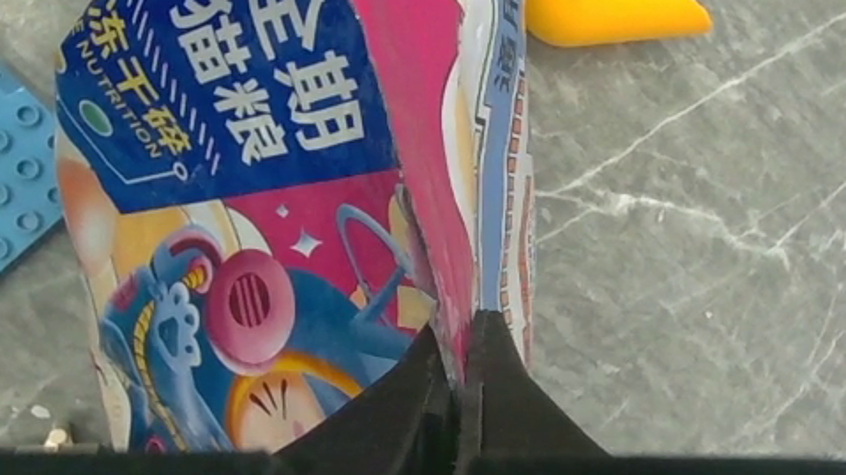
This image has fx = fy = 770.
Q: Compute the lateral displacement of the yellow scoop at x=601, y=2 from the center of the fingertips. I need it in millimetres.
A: 60 mm right, approximately.
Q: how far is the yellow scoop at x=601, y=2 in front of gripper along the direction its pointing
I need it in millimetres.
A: Approximately 274 mm.
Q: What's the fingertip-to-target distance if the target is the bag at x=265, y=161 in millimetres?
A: Roughly 70 mm.
